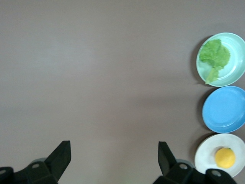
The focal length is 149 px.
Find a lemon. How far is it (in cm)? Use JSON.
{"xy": [225, 157], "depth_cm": 60.6}
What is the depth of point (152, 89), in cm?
59.1
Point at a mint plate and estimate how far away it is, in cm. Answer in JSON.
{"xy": [236, 49], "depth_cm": 55.4}
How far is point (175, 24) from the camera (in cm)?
54.5
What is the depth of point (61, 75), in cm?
57.0
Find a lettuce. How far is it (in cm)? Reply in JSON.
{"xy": [214, 56], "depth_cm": 55.1}
